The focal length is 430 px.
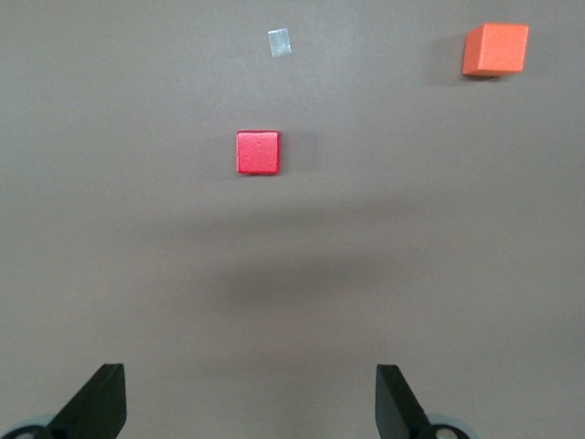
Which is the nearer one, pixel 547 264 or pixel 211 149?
pixel 211 149

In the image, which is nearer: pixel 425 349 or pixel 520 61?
pixel 520 61

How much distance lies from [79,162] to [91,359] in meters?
0.28

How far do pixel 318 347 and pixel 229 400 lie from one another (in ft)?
0.51

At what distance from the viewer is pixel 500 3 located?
49.9 cm

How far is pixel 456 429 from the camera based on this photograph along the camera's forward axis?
0.11 metres

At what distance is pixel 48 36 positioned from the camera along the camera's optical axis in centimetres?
49.8

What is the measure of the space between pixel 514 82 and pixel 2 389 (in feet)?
2.68

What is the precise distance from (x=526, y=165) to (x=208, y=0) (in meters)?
0.44

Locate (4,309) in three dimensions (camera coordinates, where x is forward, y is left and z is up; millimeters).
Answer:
(580, 404, -126)

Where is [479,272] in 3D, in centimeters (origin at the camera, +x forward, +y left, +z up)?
(57.8, -25.1, -7.0)

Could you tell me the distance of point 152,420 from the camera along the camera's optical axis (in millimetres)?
624

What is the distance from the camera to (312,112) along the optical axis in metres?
0.53

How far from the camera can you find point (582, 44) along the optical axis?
511mm

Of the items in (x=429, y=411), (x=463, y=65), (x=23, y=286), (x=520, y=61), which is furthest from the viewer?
(x=429, y=411)

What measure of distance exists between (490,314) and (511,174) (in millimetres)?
194

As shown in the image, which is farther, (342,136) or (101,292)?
(101,292)

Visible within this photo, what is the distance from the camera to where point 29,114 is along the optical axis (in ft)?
1.70

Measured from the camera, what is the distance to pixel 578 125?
53.4cm

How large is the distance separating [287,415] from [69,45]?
579 mm

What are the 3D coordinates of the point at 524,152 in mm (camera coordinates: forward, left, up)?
(541, -292, 84)

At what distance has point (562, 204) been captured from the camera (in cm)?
55.7

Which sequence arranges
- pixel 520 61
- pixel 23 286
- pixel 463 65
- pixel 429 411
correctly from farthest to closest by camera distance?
pixel 429 411
pixel 23 286
pixel 463 65
pixel 520 61
